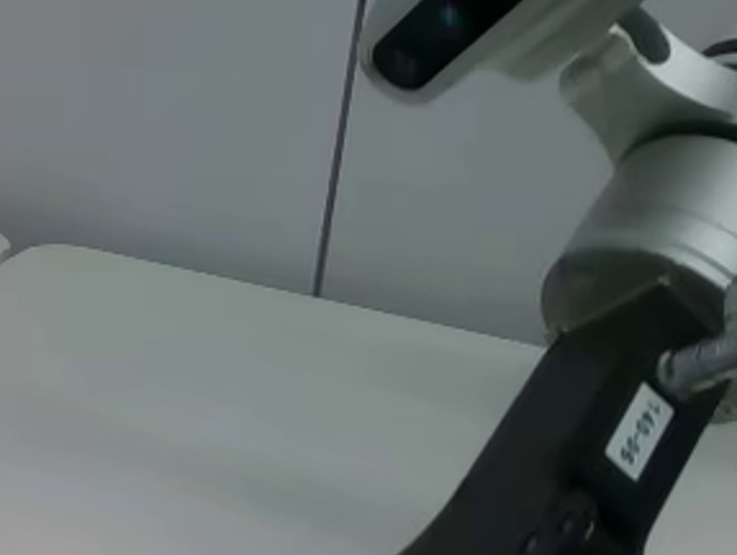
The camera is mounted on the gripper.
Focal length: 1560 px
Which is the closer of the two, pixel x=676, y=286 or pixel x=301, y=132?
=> Pretty sure it's pixel x=676, y=286.
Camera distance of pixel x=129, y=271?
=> 84.1 cm.
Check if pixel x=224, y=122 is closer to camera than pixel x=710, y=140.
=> no
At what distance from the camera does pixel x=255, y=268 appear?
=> The depth is 87.7 cm.
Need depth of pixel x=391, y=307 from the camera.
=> Pixel x=391, y=307 sits about 86.8 cm away.
